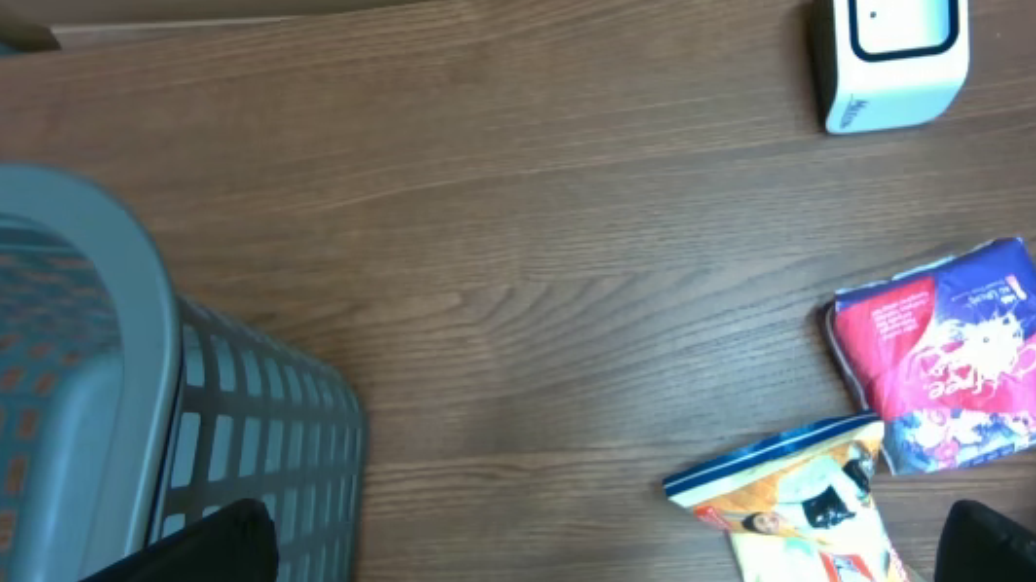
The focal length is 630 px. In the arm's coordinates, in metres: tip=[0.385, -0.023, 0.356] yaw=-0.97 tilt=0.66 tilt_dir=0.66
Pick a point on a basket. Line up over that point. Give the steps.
Basket: at (152, 415)
Going straight down, the gripper lands at: (615, 464)
Gap right in the image ≈ -0.143 m
Gap up in the image ≈ 0.020 m
Image right, in the arm's axes = (cos(yaw), sin(yaw)) = (cos(-0.97), sin(-0.97)) = (0.565, -0.825)
Image up, in the arm's axes = (-sin(yaw), cos(yaw)) = (0.825, 0.565)
Move = gap right * image right + gap up * image up = -0.143 * (0.565, -0.825) + 0.020 * (0.825, 0.565) = (-0.064, 0.129) m
Target = tip + move = (0.385, -0.023) + (-0.064, 0.129) = (0.321, 0.106) m
Distance to move = sqrt((-0.064)^2 + 0.129^2) = 0.144 m
Lined up before moving (within 0.02 m)? 0.144 >= 0.02, so no
